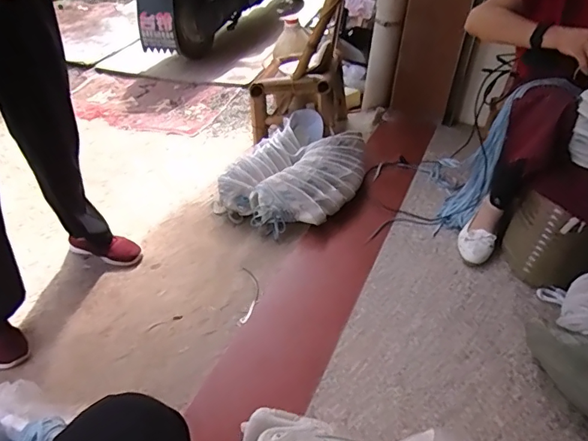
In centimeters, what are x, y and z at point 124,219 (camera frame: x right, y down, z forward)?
(-55.0, -0.5, 153.6)

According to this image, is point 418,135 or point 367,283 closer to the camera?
point 367,283

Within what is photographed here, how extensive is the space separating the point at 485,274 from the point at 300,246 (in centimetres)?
49.1

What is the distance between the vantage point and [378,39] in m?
1.786

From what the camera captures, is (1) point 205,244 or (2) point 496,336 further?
(1) point 205,244

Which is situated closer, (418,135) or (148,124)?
(418,135)

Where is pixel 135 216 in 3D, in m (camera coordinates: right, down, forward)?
(-0.524, -0.015, 1.556)

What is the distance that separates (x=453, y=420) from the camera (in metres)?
0.932

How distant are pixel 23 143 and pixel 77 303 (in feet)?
1.427

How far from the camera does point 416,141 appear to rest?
1.707m

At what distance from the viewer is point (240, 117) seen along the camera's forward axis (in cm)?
205.7

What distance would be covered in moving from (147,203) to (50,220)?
1.003ft

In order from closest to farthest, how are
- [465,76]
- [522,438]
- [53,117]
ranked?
[522,438] → [53,117] → [465,76]

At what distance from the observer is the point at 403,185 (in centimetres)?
150.6

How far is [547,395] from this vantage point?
3.198 ft

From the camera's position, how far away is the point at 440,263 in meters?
1.253

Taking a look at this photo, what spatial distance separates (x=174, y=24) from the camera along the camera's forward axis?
2.338 m

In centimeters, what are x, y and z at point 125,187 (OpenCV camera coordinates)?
(-60.7, -11.8, 170.1)

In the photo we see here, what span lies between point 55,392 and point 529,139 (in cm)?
115.4

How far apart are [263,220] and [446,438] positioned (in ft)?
3.342

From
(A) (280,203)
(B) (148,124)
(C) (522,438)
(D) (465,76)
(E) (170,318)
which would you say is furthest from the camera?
(B) (148,124)

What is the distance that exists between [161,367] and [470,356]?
2.248 feet

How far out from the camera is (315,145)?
145.9cm
